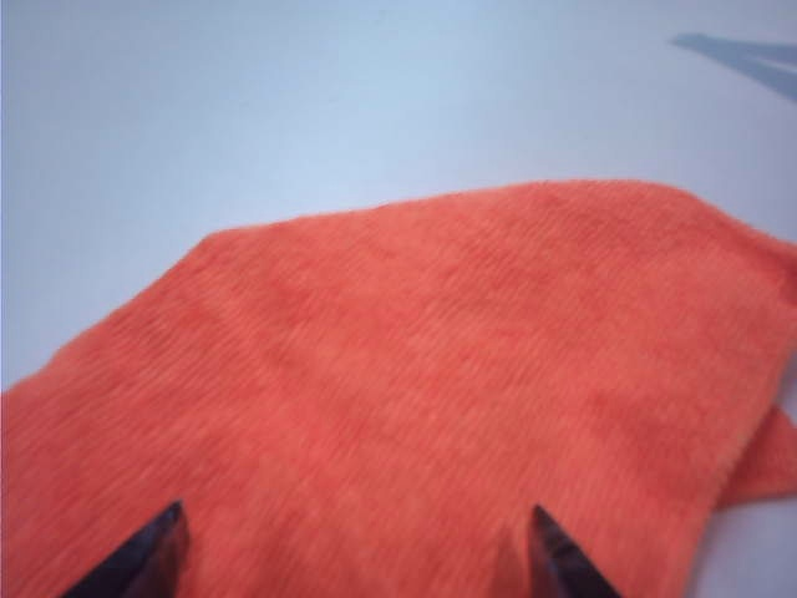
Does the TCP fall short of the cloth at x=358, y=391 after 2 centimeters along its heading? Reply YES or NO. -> YES
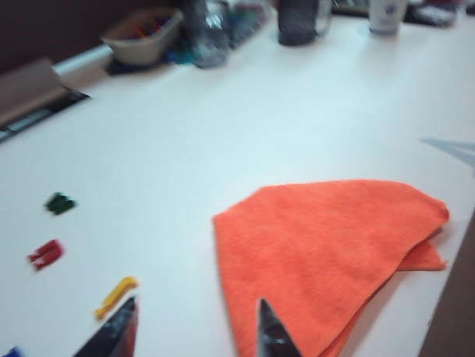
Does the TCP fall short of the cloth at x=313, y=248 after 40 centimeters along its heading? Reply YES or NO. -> NO
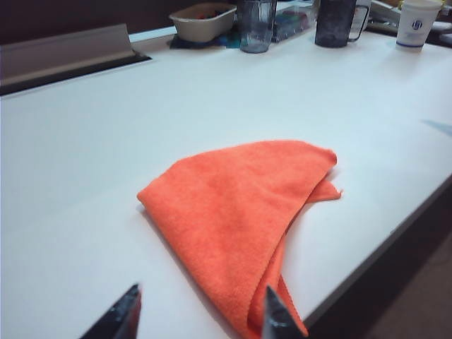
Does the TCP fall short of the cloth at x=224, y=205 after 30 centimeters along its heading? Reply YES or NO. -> NO
